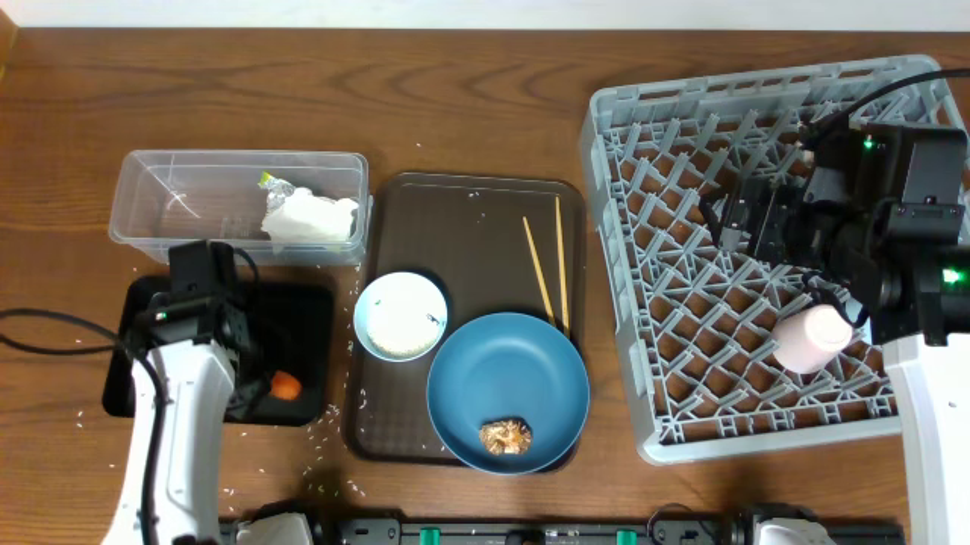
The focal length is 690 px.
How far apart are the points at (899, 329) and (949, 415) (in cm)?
5.9
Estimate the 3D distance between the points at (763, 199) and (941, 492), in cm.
26.8
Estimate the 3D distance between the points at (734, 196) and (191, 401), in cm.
46.8
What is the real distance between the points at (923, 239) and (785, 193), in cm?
12.5
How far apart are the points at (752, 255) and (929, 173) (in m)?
0.16
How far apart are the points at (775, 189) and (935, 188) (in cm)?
12.9
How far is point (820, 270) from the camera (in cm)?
56.4
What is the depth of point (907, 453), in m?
0.45
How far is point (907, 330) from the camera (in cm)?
43.3
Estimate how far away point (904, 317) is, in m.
0.44
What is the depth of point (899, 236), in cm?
47.8
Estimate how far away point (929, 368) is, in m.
0.42
